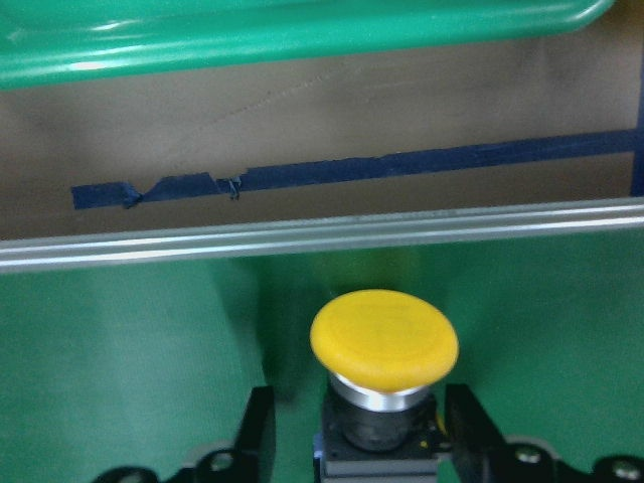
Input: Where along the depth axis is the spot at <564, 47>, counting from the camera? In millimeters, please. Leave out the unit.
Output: 190
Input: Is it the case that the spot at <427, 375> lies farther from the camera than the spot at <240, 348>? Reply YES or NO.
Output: NO
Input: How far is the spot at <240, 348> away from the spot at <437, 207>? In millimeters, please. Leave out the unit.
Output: 108
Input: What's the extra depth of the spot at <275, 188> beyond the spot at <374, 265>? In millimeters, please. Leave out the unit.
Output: 59
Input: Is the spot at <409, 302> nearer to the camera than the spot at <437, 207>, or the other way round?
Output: spot at <409, 302>
